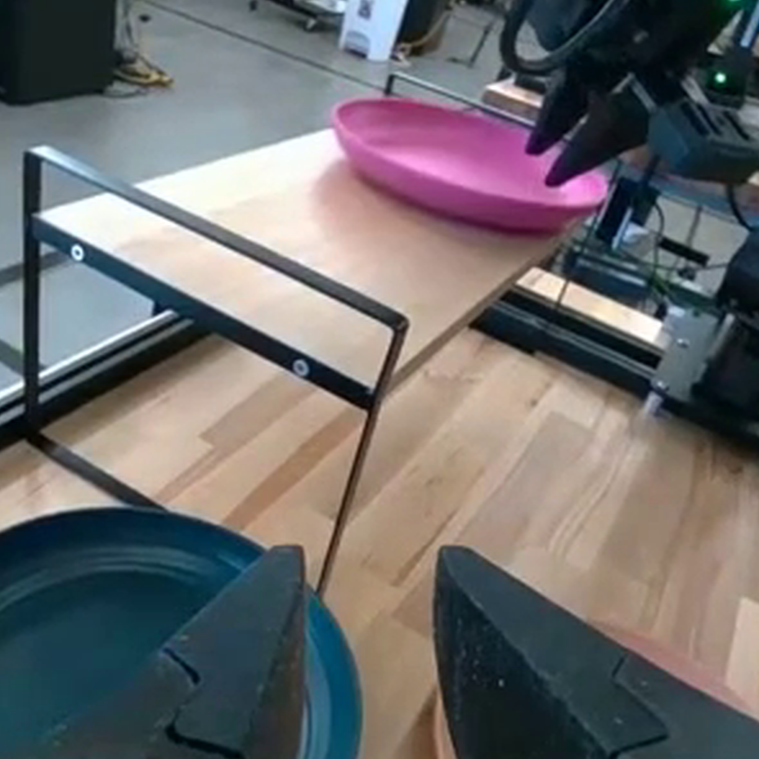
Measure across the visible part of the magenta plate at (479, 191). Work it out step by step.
Physical size ≈ 18.7 cm
Edges: (332, 127), (601, 204)
Apparent size = √((601 − 332)² + (204 − 127)²) = 280 px
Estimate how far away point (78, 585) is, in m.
0.40
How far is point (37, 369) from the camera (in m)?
0.47
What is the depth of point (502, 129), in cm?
63.9
